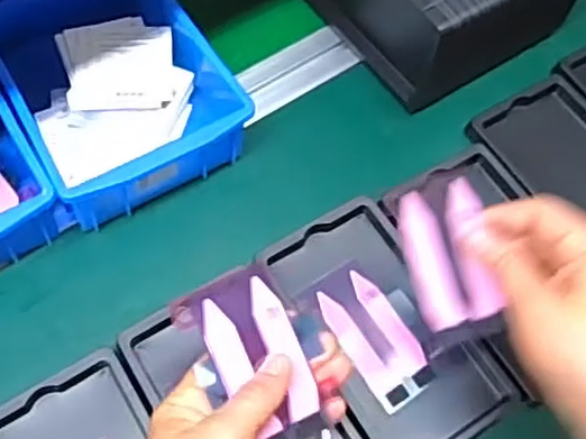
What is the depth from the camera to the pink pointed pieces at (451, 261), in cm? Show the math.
Edges: (413, 190), (452, 345)
Actual size across the view ≈ 8.7 cm
Size in the image = sqrt((452 - 413)^2 + (345 - 190)^2) = 160 px
Focal length ≈ 750 px
Distance from the camera = focal length * actual size / size in the image = 750 * 8.7 / 160 = 40.8 cm
